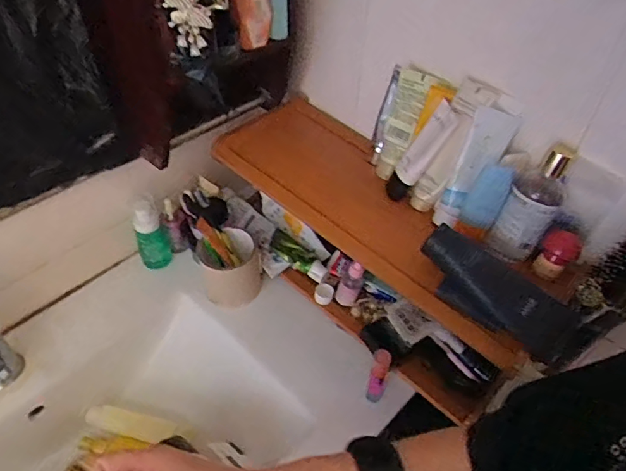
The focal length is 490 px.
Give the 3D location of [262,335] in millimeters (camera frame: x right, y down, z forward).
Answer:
(-73, 143, 697)

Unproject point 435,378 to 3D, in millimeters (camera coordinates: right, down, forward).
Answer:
(162, 188, 644)

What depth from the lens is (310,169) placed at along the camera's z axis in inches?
26.66

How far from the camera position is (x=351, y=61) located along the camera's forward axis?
72.8 centimetres

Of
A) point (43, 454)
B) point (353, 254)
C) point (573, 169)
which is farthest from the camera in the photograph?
point (43, 454)

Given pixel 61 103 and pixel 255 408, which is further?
pixel 255 408

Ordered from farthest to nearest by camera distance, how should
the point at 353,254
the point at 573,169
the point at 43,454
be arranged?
the point at 43,454 → the point at 353,254 → the point at 573,169

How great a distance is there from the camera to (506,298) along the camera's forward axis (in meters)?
0.511

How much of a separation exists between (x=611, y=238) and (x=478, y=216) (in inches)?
5.71

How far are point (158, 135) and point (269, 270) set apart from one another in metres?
0.252

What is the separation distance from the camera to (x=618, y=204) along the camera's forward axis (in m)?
0.537

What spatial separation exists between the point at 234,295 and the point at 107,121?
295 mm

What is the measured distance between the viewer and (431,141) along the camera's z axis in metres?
0.597

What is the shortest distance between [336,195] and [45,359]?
0.461 metres

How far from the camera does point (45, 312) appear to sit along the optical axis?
2.257 ft

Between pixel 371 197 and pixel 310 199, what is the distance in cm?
8.2

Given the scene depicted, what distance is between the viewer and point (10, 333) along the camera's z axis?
2.164 ft

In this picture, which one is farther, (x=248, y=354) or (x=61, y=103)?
(x=248, y=354)

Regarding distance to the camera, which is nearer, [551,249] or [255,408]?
[551,249]

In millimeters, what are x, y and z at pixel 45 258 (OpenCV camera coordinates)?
(-381, 33, 696)

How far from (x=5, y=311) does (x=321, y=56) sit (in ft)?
1.900

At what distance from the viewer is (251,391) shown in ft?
2.242

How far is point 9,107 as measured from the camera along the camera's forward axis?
0.517 meters
